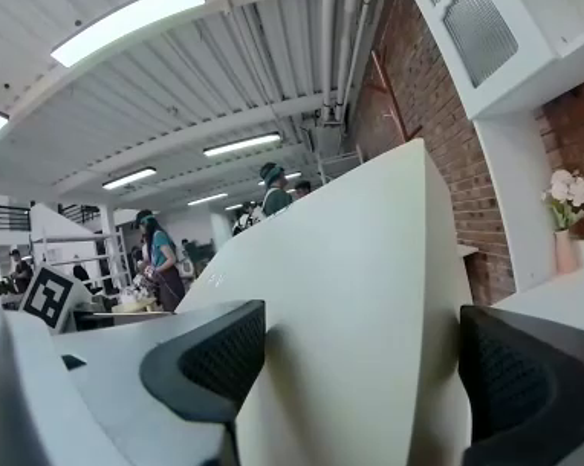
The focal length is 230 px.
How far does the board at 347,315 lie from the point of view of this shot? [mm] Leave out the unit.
80

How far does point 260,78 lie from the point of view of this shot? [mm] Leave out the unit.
2473

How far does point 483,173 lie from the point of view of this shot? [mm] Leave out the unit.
790

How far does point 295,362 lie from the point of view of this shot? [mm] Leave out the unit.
85

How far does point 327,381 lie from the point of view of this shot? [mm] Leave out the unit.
71

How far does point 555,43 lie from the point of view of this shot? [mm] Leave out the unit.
141

